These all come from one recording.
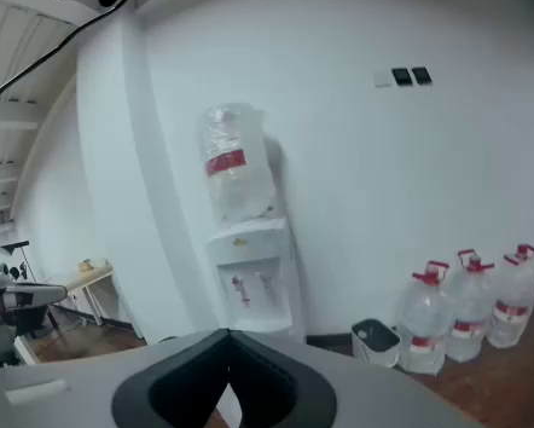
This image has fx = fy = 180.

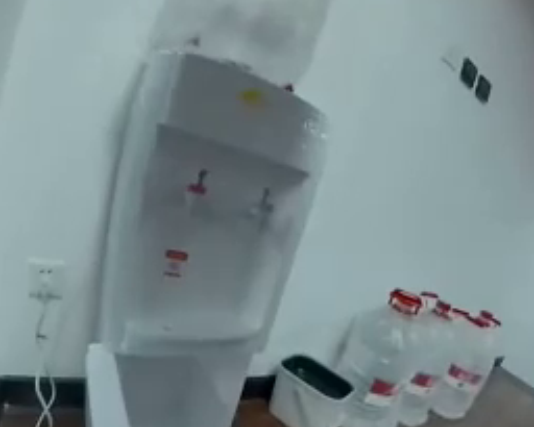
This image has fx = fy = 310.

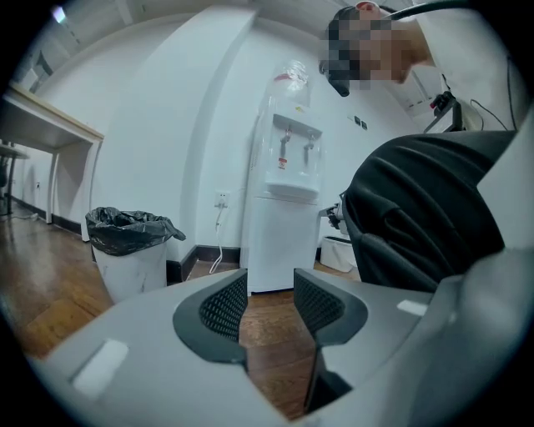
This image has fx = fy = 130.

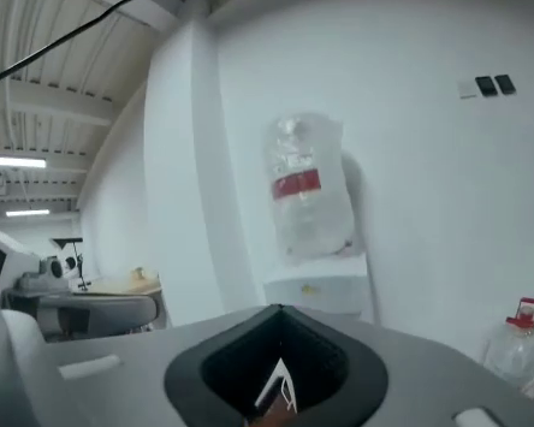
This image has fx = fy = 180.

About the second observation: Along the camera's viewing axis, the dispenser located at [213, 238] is 0.508 metres out.
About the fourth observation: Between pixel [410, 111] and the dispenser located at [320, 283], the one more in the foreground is the dispenser located at [320, 283].
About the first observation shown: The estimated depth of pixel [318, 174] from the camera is 0.849 metres.
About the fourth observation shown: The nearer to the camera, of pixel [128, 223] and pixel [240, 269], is pixel [240, 269].
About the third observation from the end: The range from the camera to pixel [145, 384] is 0.491 metres.
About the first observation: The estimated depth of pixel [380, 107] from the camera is 0.760 metres.
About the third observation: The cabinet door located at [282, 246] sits 0.479 metres from the camera.
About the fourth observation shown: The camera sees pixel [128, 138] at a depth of 1.720 metres.
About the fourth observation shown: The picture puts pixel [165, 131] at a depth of 0.920 metres.
